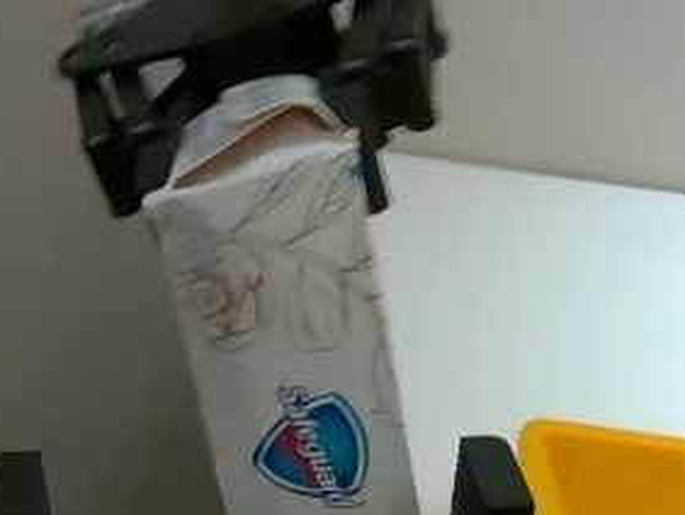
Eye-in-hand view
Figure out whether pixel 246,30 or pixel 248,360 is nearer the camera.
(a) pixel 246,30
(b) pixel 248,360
(b) pixel 248,360
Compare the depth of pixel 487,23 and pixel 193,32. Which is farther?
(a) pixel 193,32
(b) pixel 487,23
(b) pixel 487,23
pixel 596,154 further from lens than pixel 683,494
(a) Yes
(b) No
(a) Yes
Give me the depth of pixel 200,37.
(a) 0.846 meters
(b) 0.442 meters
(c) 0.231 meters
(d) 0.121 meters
(c) 0.231 meters
